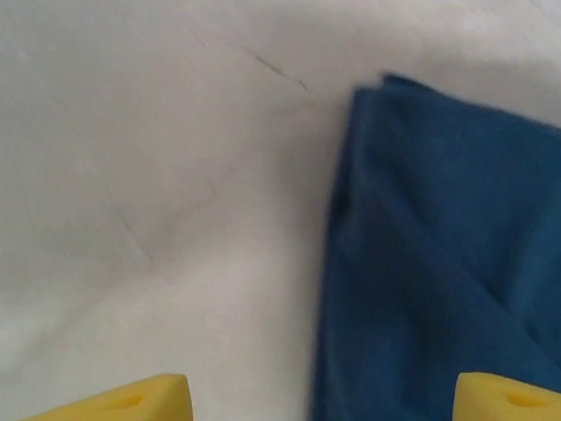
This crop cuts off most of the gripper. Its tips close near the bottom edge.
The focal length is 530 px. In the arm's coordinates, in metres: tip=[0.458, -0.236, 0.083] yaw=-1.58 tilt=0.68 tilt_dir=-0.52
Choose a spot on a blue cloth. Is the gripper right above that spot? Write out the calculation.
Blue cloth: pixel (506, 244)
Where the gripper would land: (241, 353)
Error right in the picture ~ 0.090 m
Error up in the picture ~ 0.031 m
Picture right, in the arm's axes = (cos(yaw), sin(yaw)) = (cos(-1.58), sin(-1.58)) = (-0.009, -1.000)
Picture up, in the arm's axes = (-sin(yaw), cos(yaw)) = (1.000, -0.009)
Move = error right * picture right + error up * picture up = 0.090 * (-0.009, -1.000) + 0.031 * (1.000, -0.009) = (0.030, -0.090) m
Goal = tip + move = (0.458, -0.236) + (0.030, -0.090) = (0.488, -0.326) m
Distance to move = sqrt(0.030**2 + (-0.090)**2) = 0.095 m
Lined up (within 0.02 m)? 0.095 >= 0.02, so no
